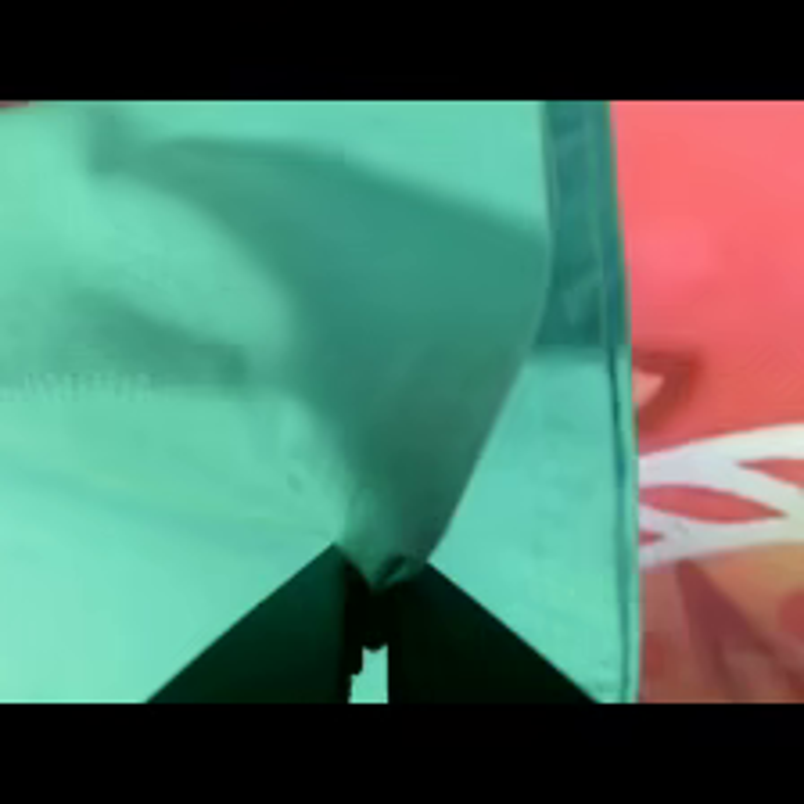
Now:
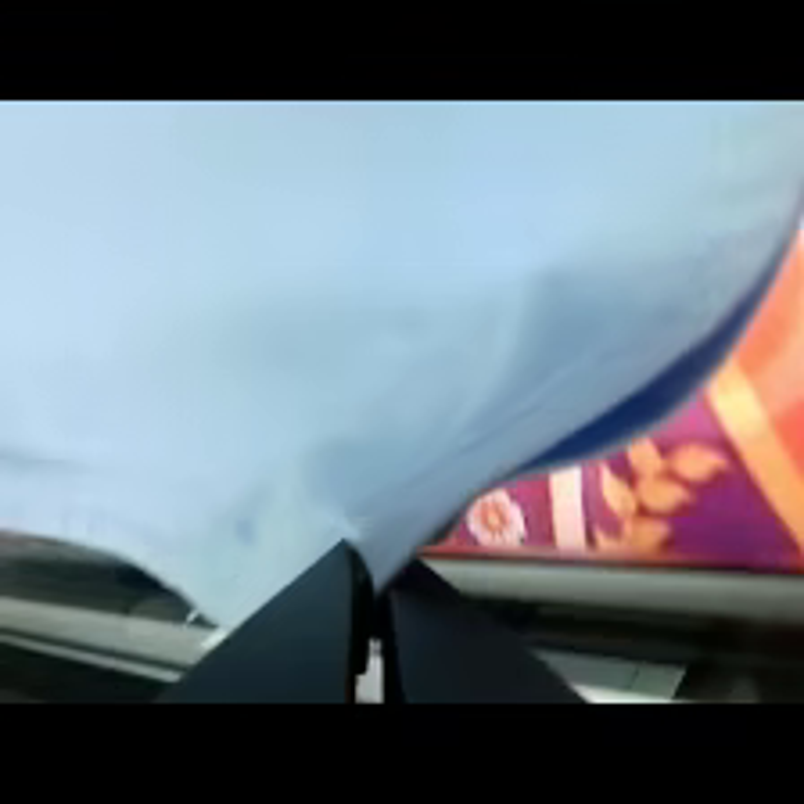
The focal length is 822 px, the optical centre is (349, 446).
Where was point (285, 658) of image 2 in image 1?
on the gripper
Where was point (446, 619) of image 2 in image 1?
on the gripper
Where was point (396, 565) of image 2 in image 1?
on the gripper
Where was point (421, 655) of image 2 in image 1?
on the gripper
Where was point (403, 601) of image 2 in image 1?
on the gripper
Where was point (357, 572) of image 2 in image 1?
on the gripper
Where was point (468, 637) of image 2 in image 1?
on the gripper
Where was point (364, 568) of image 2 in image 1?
on the gripper
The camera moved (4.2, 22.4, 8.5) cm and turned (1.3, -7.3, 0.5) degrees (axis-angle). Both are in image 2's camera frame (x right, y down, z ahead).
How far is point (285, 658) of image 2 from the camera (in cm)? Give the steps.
Same point in image 1: it moves with the camera, so can't triangulate
Estimated depth ≈ 10.9 cm
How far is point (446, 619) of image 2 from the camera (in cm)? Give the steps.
Same point in image 1: it moves with the camera, so can't triangulate
Estimated depth ≈ 12.3 cm
